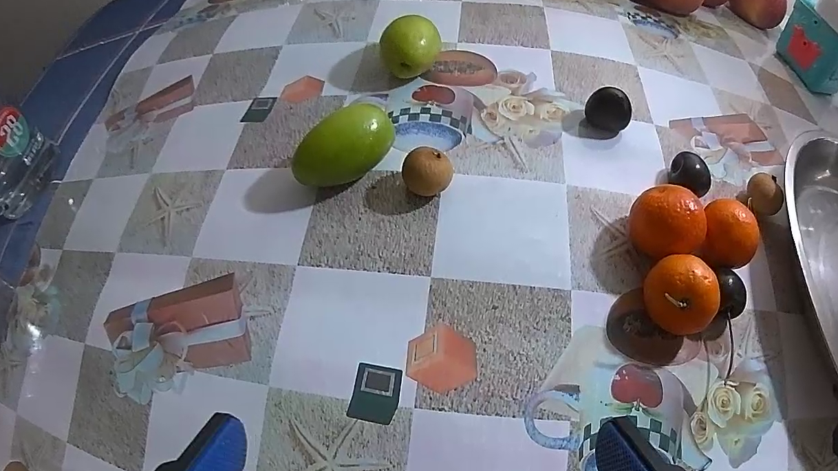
Query: What's the minimum gripper opening that fits around the small brown fruit at pixel x=427, y=170? (Unit: inches) Return JSON.
Result: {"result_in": 1.0}
